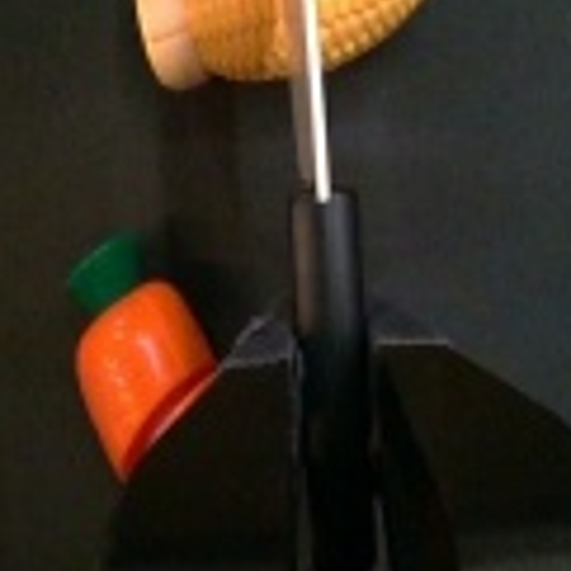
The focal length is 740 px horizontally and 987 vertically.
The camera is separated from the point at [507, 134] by 8.2in.
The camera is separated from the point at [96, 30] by 8.3in.
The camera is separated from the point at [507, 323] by 8.3in.
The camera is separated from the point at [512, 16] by 8.1in.
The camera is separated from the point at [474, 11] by 8.1in.
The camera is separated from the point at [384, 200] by 8.3in.
